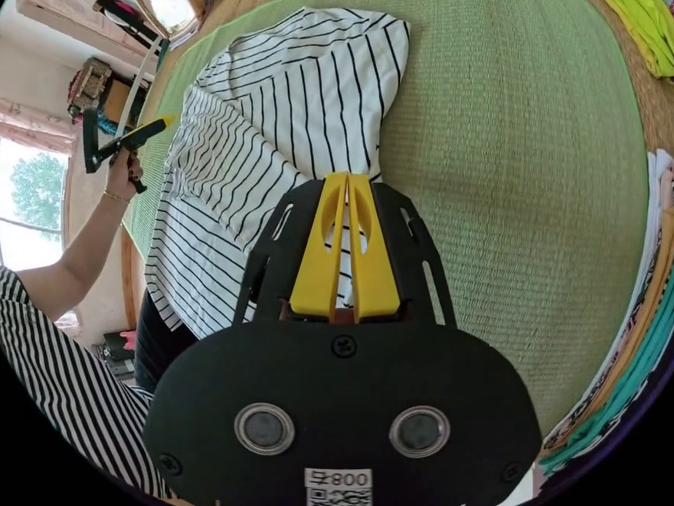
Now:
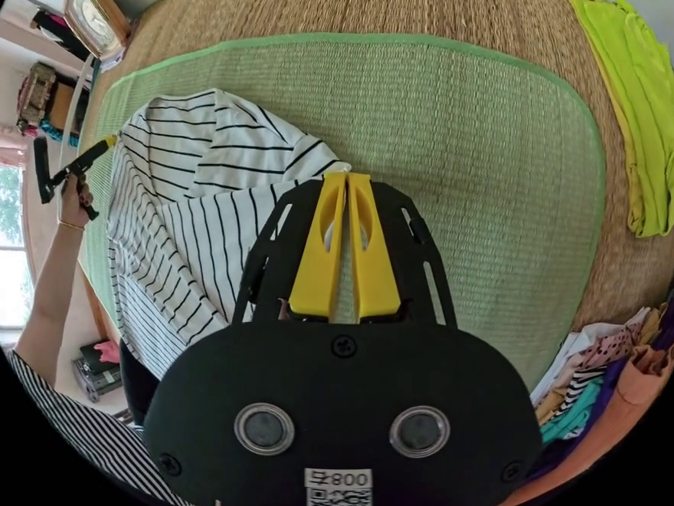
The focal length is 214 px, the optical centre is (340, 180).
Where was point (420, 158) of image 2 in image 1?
[474, 7]
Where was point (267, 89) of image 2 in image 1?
out of view
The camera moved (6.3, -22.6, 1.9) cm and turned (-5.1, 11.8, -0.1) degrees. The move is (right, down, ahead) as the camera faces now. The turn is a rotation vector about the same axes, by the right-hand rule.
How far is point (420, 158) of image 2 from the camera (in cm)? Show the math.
In image 1: (474, 7)
Lens distortion: too large to triangulate
Depth ≈ 18.9 cm
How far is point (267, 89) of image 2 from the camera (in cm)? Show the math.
In image 1: out of view, so can't triangulate
Depth ≈ 23.8 cm
